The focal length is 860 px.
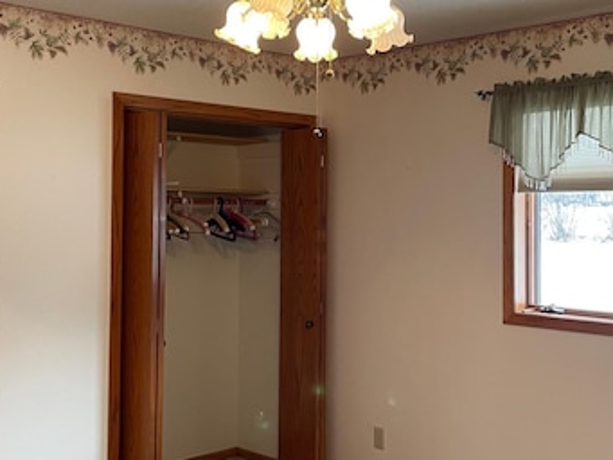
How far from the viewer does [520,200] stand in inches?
156

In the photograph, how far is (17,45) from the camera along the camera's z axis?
11.7 feet

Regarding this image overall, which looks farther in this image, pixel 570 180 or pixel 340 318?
pixel 340 318

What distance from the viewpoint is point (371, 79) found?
14.9 ft

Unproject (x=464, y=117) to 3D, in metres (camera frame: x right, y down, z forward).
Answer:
(0.77, -0.55, 4.13)

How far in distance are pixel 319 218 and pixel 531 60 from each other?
141cm

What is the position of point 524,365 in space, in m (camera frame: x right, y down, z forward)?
(0.99, 0.62, 3.92)

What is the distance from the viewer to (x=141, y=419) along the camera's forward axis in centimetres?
394

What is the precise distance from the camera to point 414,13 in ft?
11.8

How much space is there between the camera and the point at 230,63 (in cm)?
436

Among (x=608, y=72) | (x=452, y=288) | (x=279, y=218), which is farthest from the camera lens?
(x=279, y=218)

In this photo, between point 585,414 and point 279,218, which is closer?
point 585,414

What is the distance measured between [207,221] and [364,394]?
1389mm

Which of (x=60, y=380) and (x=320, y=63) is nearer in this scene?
(x=60, y=380)

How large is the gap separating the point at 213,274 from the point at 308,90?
1.35 metres

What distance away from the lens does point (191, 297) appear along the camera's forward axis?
17.3ft

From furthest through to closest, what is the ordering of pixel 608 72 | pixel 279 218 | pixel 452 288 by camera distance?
1. pixel 279 218
2. pixel 452 288
3. pixel 608 72

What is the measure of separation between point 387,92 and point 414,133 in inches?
11.5

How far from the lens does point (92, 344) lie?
387cm

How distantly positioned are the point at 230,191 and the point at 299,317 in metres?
0.90

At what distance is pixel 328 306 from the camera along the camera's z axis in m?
4.77

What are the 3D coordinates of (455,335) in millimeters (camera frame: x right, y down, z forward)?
(727, 511, 4188)

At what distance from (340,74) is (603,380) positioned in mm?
2108
